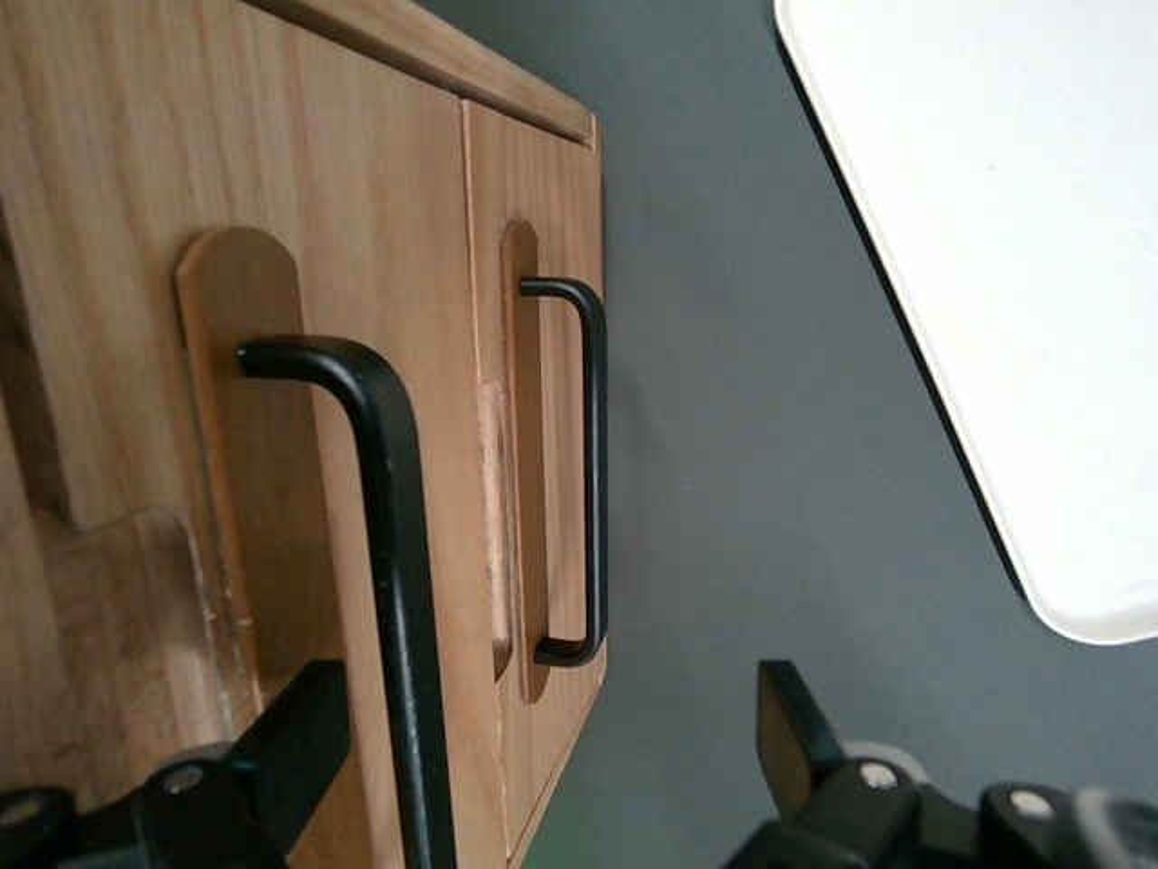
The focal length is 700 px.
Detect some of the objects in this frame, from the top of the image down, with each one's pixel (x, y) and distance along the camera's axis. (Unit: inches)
1. wooden cabinet: [388, 152]; 7.4 in
2. white tray: [997, 160]; 12.8 in

